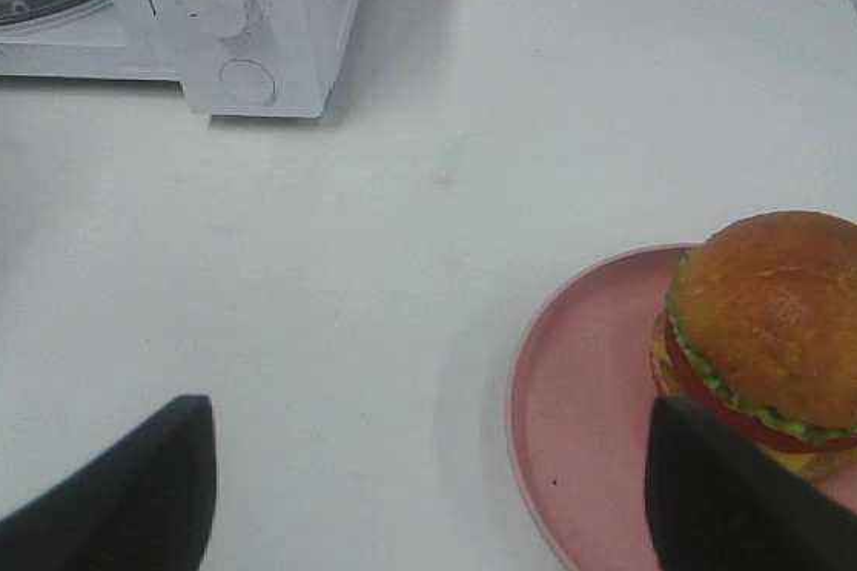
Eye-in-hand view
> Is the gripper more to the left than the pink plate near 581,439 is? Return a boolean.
True
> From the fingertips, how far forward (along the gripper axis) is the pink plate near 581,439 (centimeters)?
Approx. 21.7cm.
